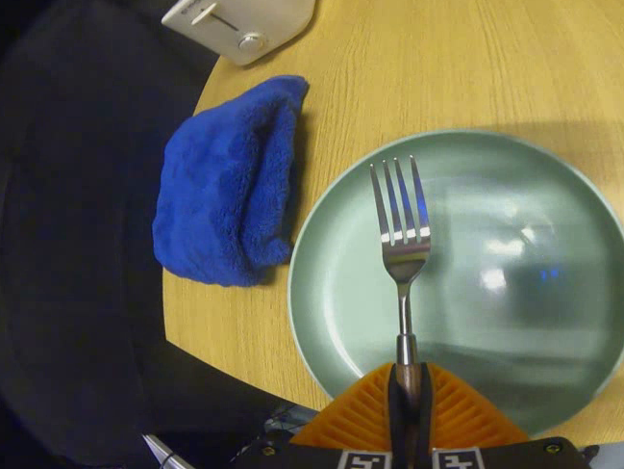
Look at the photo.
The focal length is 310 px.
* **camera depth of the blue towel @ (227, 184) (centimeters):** 22
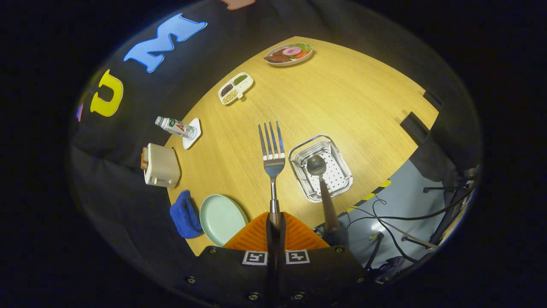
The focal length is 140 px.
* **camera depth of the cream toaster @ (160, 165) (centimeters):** 44
